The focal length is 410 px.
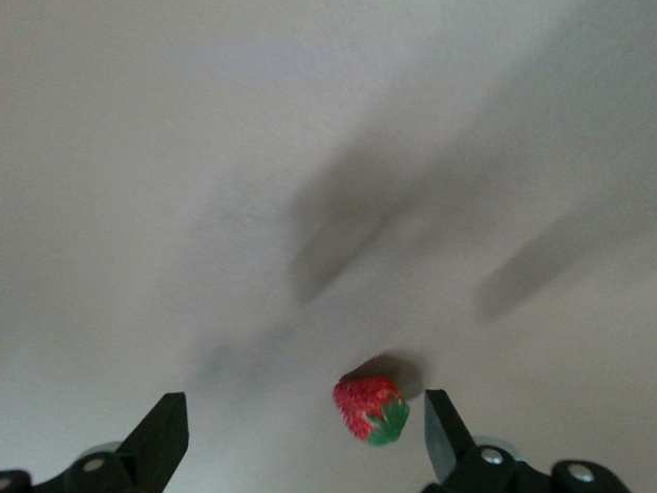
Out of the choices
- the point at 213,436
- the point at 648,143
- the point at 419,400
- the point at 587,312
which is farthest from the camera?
the point at 213,436

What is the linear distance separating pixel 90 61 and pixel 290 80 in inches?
3.15

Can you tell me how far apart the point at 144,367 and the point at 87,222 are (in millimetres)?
83

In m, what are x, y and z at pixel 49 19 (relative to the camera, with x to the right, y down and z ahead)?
(-0.106, -0.086, 0.155)

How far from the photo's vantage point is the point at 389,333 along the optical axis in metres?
0.185

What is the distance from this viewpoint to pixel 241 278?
7.34 inches

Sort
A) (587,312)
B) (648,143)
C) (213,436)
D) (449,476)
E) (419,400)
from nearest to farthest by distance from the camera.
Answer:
(449,476) < (648,143) < (587,312) < (419,400) < (213,436)

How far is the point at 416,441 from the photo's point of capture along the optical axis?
0.207 meters

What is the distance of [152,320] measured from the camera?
204 mm

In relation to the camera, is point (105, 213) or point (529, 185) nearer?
point (529, 185)

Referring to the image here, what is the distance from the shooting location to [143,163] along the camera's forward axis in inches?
6.76

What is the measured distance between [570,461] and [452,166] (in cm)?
10.0

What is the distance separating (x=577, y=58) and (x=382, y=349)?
0.137 meters

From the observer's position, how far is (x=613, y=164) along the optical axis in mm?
143

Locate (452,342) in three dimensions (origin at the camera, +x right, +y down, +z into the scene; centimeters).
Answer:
(5.6, 4.3, 18.2)

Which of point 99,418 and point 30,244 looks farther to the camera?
point 99,418

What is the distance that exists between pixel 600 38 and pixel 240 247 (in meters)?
0.152

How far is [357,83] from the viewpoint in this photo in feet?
0.481

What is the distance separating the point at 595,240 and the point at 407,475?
0.154m

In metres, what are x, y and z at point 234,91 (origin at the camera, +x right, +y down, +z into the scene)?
(-0.036, -0.059, 0.155)

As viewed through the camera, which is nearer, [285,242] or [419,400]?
[285,242]

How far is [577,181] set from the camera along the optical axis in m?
0.147

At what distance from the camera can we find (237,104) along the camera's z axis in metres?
0.156
